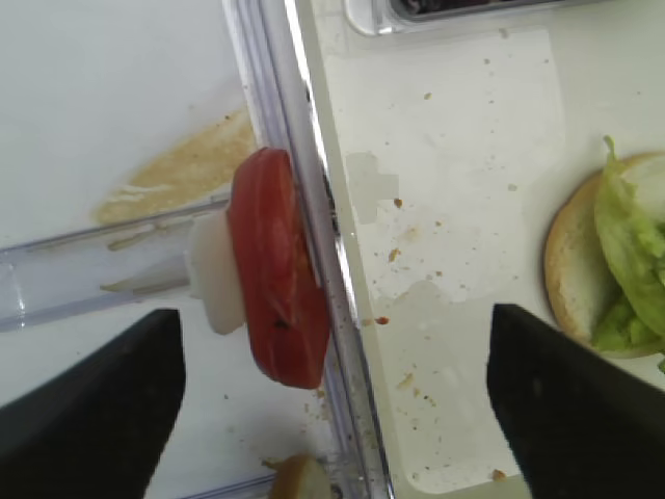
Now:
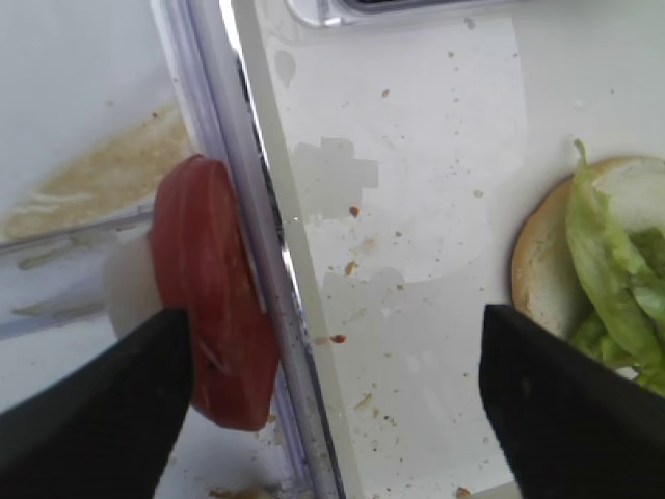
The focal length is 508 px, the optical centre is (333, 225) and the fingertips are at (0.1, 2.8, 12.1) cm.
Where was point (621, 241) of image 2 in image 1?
[647, 226]
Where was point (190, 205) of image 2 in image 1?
[265, 183]
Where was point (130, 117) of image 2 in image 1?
[206, 119]
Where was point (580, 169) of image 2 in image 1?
[609, 163]
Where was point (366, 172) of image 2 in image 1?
[409, 167]
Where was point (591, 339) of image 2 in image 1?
[621, 322]
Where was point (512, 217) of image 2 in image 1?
[545, 209]
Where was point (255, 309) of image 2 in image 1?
[311, 284]
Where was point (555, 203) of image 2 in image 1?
[586, 195]
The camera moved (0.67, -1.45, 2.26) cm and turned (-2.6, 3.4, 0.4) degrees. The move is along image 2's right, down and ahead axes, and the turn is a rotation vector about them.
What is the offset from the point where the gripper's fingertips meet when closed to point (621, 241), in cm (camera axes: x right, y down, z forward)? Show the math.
Match in image 1: (647, 226)
Lens distortion: small
With the camera's turn undone = (647, 226) rotated by (2.6, -3.4, -0.4) degrees = (607, 201)
Shift in y = 201 - 241 = -40 px
Pixels from centre = 201 - 225 = -24 px
Depth = (focal length * move down - pixels from centre * move ahead) / shift = (508 * (-1.45) - (-24) * 2.26) / (-40) = (-736.6 - (-54.24)) / (-40) = -682.36 / (-40) = 17.1 cm
Right of the camera = (x - centre x) * depth / focal length = (621 - 333) * 17.1 / 508 = 9.7 cm
Down from the camera = (y - centre y) * depth / focal length = (241 - 225) * 17.1 / 508 = 0.5 cm
Offset = (right, down, depth) - fingertips = (9.7, 0.5, 17.1) - (0.1, 2.8, 12.1) = (9.6, -2.3, 5.0) cm
Between the fingers? no
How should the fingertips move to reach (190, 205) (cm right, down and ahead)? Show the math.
Match in image 1: (265, 183)
Lens distortion: small
With the camera's turn undone = (265, 183) rotated by (2.6, -3.4, -0.4) degrees = (233, 160)
Shift in y = 160 - 205 = -45 px
Pixels from centre = 160 - 225 = -65 px
Depth = (focal length * move down - pixels from centre * move ahead) / shift = (508 * (-1.45) - (-65) * 2.26) / (-45) = (-736.6 - (-146.9)) / (-45) = -589.7 / (-45) = 13.1 cm
Right of the camera = (x - centre x) * depth / focal length = (190 - 333) * 13.1 / 508 = -3.7 cm
Down from the camera = (y - centre y) * depth / focal length = (205 - 225) * 13.1 / 508 = -0.5 cm
Offset = (right, down, depth) - fingertips = (-3.7, -0.5, 13.1) - (0.1, 2.8, 12.1) = (-3.8, -3.3, 1.0) cm
Between the fingers? no
